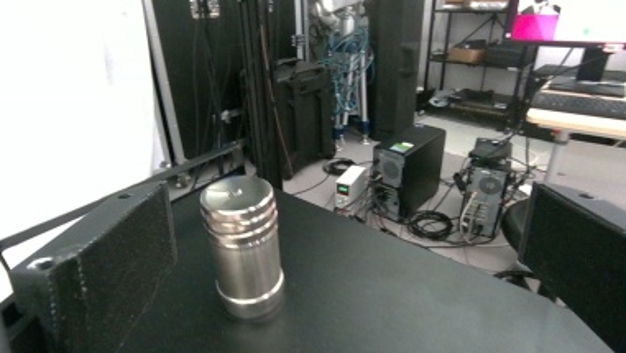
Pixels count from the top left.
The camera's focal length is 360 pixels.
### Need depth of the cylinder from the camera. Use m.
about 0.19 meters

